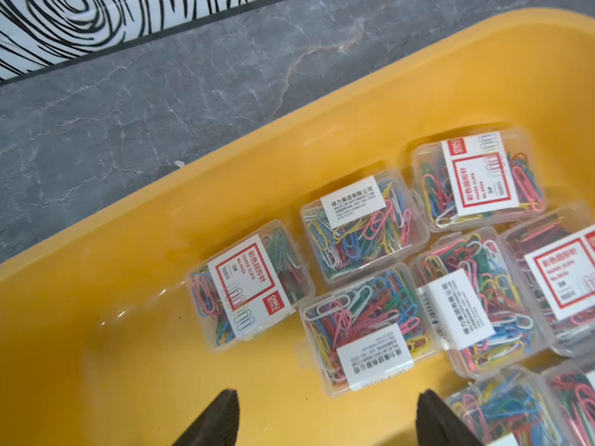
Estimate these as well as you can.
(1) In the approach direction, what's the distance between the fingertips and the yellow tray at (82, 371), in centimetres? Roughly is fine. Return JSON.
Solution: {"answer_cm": 5}
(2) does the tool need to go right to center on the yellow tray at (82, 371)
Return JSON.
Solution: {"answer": false}
